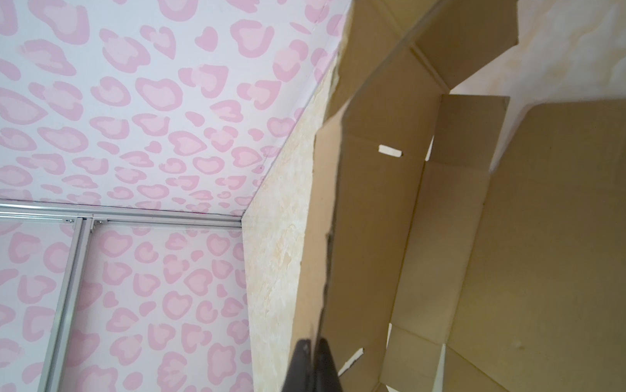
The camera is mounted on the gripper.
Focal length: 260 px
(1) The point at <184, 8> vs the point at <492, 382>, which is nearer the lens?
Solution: The point at <492, 382>
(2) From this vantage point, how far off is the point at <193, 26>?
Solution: 38.9 centimetres
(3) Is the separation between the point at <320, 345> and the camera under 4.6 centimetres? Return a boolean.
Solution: False
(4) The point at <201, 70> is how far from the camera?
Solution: 44.3 centimetres
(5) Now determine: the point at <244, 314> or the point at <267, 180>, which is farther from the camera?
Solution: The point at <244, 314>
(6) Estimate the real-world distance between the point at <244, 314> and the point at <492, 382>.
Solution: 69.6 centimetres
